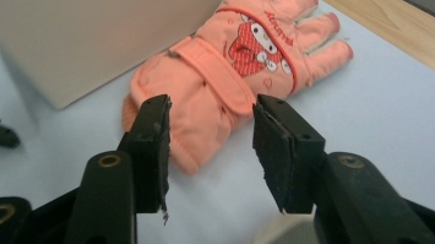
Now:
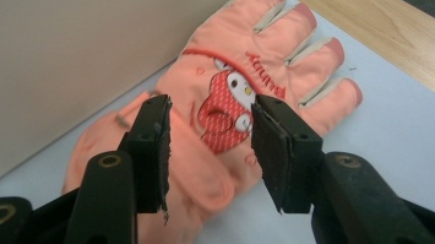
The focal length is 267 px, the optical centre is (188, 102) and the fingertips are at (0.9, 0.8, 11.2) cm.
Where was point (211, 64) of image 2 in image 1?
[238, 17]
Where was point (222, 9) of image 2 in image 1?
out of view
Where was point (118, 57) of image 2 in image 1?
[166, 14]
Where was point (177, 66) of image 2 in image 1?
[212, 19]
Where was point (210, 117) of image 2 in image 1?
[238, 52]
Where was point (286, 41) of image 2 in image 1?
[294, 7]
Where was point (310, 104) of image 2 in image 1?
[312, 54]
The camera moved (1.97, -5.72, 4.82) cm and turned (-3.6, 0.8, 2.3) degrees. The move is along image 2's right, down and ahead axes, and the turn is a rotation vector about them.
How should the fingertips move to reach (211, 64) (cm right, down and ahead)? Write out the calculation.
Match in image 1: (238, 17)
Lens distortion: small
Without the rotation = (238, 17) rotated by (3.6, -0.8, -2.3) degrees = (231, -4)
Parallax in y = -4 - 64 = -68 px
Pixels from centre = -4 - 102 = -106 px
Depth = (focal length × move down - pixels from centre × move ahead) / parallax = (267 × (-5.72) - (-106) × 4.82) / (-68) = (-1527.24 - (-510.92)) / (-68) = -1016.32 / (-68) = 14.9 cm
Right of the camera = (x - centre x) × depth / focal length = (211 - 188) × 14.9 / 267 = 1.3 cm
Down from the camera = (y - centre y) × depth / focal length = (64 - 102) × 14.9 / 267 = -2.1 cm
From the fingertips = (right, down, depth) - fingertips = (1.3, -2.1, 14.9) - (0.9, 0.8, 11.2) = (0.4, -2.9, 3.7) cm
Between the fingers? no
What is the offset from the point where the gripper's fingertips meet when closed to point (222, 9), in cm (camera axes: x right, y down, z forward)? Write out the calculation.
Match in image 1: out of view, so can't triangulate
Depth by eye ≈ 17.4 cm
Right of the camera = (x - centre x) × depth / focal length = (222 - 188) × 17.4 / 267 = 2.2 cm
Down from the camera = (y - centre y) × depth / focal length = (9 - 102) × 17.4 / 267 = -6.1 cm
From the fingertips = (right, down, depth) - fingertips = (2.2, -6.1, 17.4) - (0.9, 0.8, 11.2) = (1.3, -6.9, 6.2) cm
Between the fingers? no
